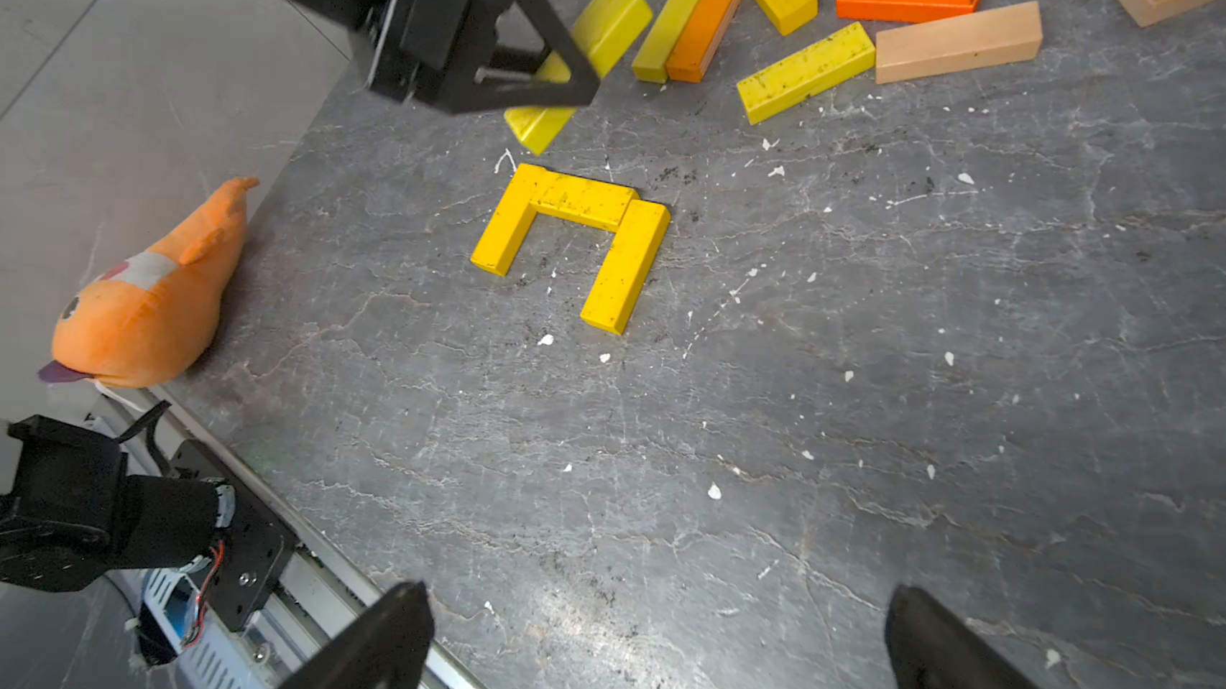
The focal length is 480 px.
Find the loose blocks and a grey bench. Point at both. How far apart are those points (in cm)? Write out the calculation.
Loose blocks: at (960, 42), depth ~ 30.1 cm
Grey bench: at (821, 437), depth ~ 26.4 cm
Gap across the image ~ 24.3 cm
Depth gap = 30.1 - 26.4 = 3.7 cm
Straight-line distance = sqrt(gap across the image**2 + depth gap**2) = sqrt(24.3**2 + 3.7**2) = 24.6 cm
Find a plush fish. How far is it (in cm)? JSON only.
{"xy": [149, 303], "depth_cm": 44.0}
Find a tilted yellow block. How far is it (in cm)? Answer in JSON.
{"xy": [616, 19], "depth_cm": 23.6}
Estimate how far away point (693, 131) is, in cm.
37.1
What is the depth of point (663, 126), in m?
0.383
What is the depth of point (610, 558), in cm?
28.2
